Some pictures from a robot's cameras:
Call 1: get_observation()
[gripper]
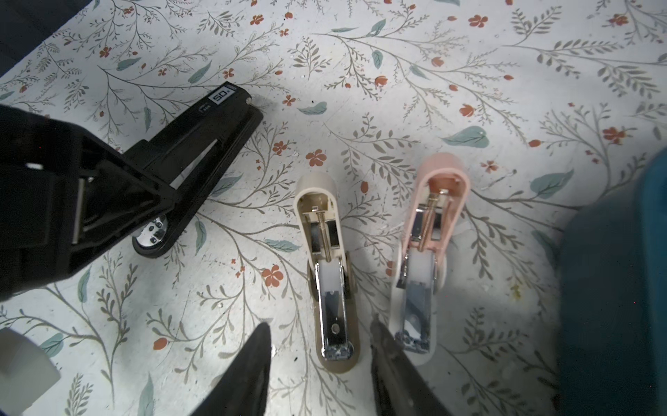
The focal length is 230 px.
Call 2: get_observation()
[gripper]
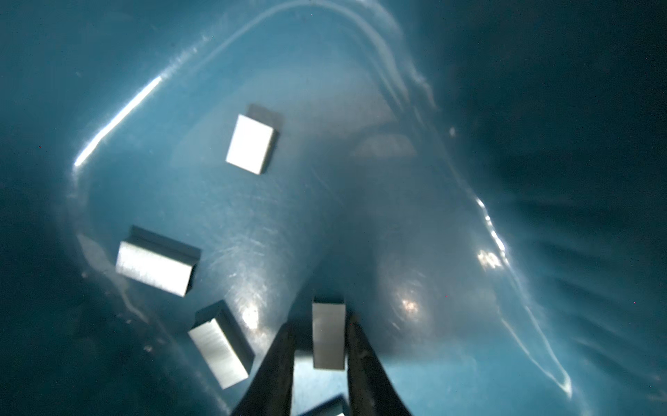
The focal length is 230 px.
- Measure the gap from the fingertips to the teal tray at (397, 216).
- 5.5 centimeters.
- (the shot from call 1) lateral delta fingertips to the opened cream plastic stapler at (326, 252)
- 0.4 centimeters to the right.
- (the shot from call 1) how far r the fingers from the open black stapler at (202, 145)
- 15.5 centimeters.
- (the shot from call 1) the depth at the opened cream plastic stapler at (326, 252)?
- 14.3 centimeters.
